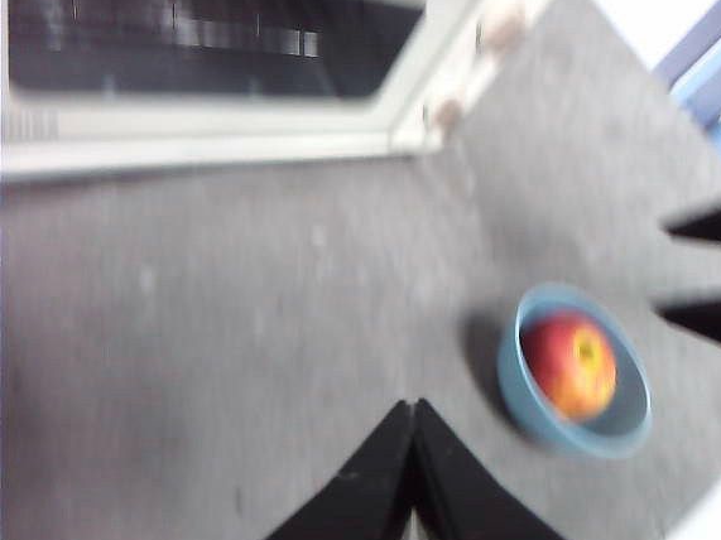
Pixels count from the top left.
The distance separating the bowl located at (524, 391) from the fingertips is 28.2 centimetres.
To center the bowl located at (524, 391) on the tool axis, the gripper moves 7.5 centimetres to the right and 13.9 centimetres down.
